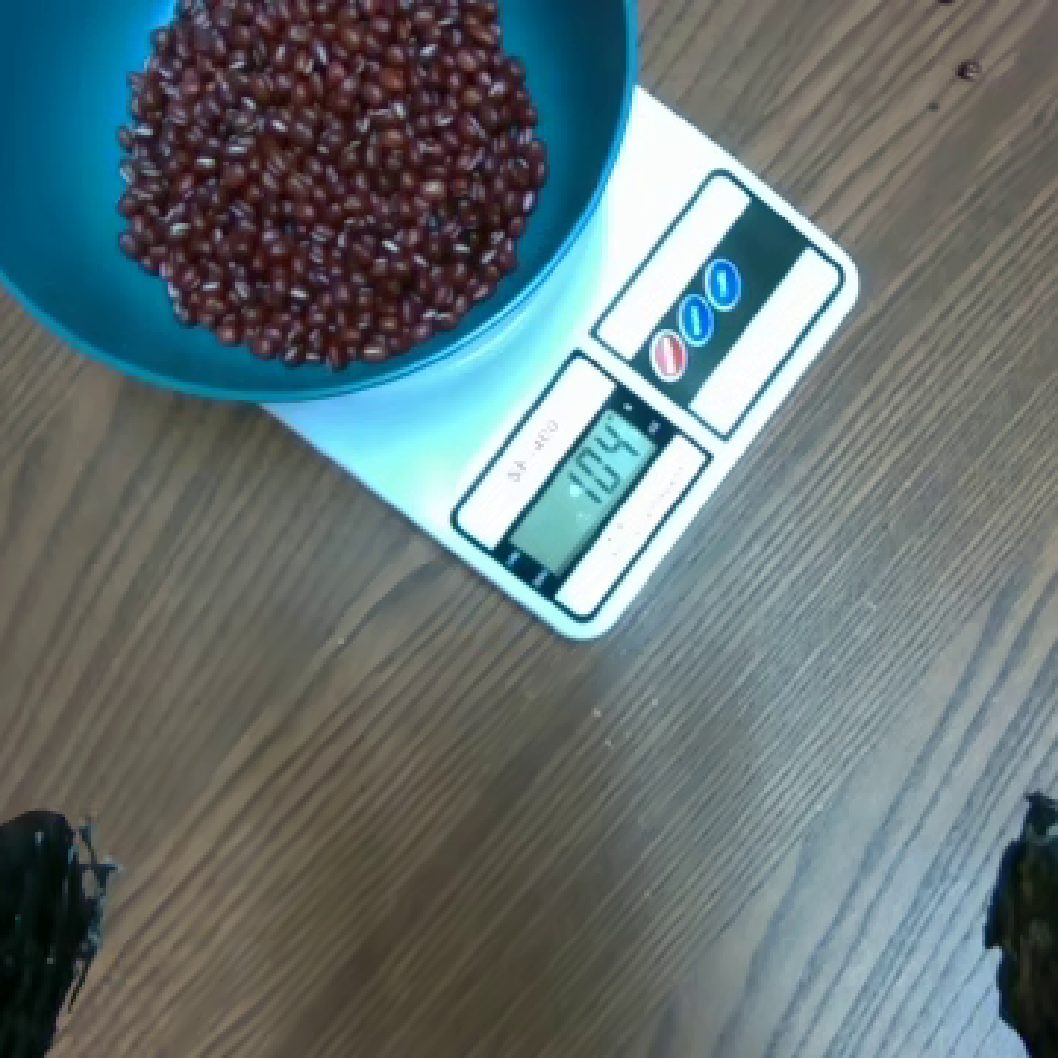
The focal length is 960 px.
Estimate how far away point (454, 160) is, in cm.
26.9
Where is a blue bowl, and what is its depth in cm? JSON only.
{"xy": [24, 63], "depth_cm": 24.9}
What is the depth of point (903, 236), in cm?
32.1
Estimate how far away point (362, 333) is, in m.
0.267
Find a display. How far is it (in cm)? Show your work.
Position in the image: (592, 483)
Opposite edges: (534, 560), (634, 426)
Size in the image = √((634 − 534)² + (560 − 426)²) = 167 px
Physical size ≈ 5.3 cm
Distance from the camera = focal length × physical size / size in the image = 960 × 5.3 / 167 = 30.5 cm
